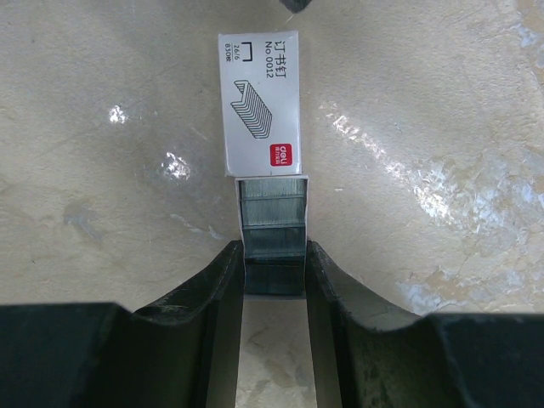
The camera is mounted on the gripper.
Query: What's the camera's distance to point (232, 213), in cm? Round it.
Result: 15
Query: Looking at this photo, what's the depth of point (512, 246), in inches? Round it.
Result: 6
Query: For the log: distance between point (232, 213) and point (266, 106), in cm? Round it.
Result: 5
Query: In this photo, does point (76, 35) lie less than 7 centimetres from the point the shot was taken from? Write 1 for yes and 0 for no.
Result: 0
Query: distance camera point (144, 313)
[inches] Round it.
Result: 3
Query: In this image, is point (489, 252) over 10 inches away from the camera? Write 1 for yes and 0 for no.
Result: 0
